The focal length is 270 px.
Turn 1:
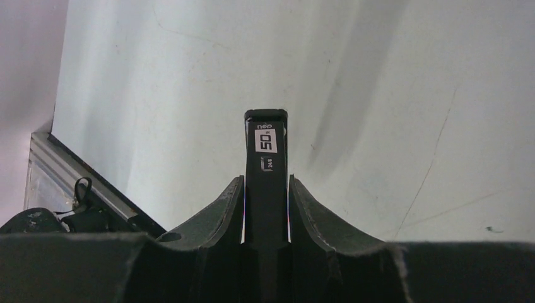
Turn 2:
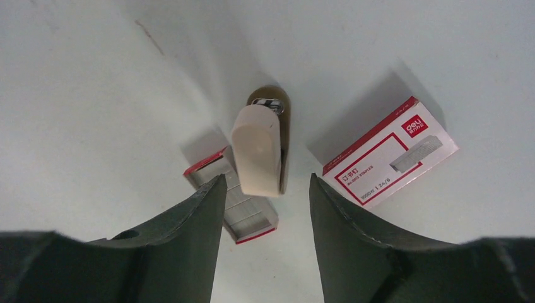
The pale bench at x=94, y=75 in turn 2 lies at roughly 0.186 m from the camera.
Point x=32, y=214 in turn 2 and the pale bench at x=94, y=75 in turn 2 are 0.163 m apart.
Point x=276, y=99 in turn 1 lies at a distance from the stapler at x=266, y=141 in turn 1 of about 0.199 m.
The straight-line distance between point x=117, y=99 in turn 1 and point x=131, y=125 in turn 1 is 0.057 m.
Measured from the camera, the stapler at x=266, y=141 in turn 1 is 0.144 m away.
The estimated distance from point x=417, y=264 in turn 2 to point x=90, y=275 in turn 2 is 0.053 m.
